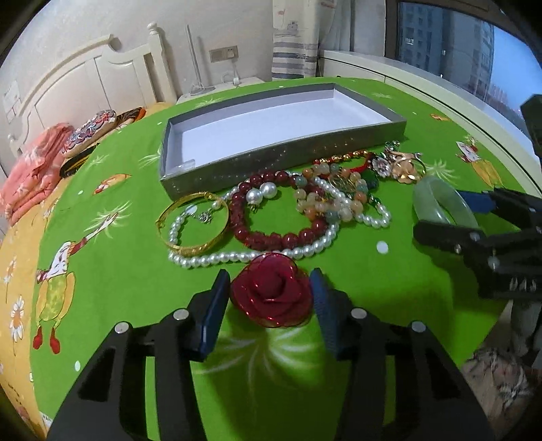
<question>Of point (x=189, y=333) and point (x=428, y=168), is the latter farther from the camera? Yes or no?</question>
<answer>yes</answer>
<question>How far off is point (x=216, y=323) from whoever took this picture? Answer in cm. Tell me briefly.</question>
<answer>Roughly 8.2 centimeters.</answer>
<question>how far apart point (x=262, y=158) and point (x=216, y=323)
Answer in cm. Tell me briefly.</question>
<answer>roughly 13.9 centimeters</answer>
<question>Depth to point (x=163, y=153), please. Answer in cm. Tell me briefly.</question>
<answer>Approximately 19.0 centimeters.</answer>
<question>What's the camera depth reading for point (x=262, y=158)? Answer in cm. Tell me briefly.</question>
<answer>17.7 centimeters, roughly.</answer>
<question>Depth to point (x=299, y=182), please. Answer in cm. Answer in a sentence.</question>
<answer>The camera is 16.6 centimeters from point (x=299, y=182).</answer>
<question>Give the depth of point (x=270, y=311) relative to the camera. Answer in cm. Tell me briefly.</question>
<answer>10.0 centimeters.</answer>
